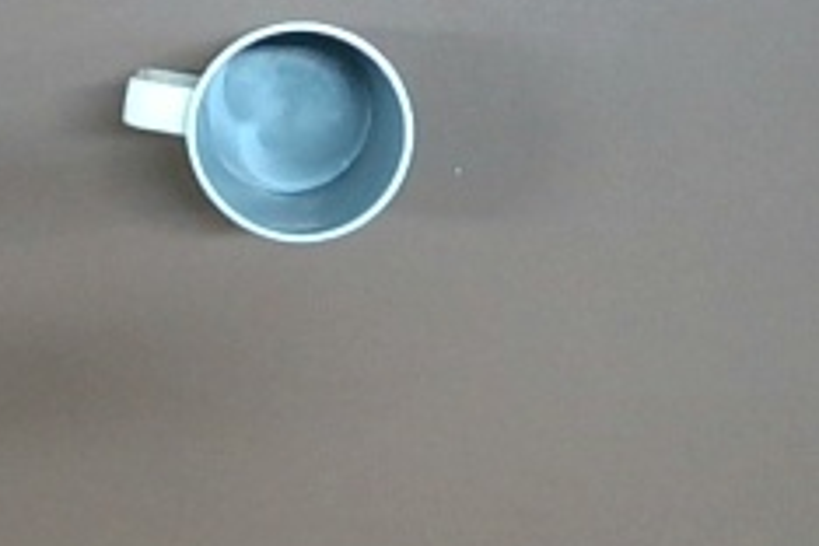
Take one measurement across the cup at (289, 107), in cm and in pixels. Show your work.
Actual size ≈ 9.4 cm
Edge pixels: (206, 197), (354, 39)
Apparent size = √((354 − 206)² + (197 − 39)²) = 216 px
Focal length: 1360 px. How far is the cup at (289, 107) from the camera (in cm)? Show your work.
Distance = focal length × actual size / apparent size = 1360 × 9.4 / 216 = 59.2 cm
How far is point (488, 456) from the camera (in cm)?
61.1
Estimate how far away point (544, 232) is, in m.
0.598
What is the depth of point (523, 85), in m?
0.590
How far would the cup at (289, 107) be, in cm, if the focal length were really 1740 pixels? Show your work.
Distance = focal length × actual size / apparent size = 1740 × 9.4 / 216 = 75.7 cm
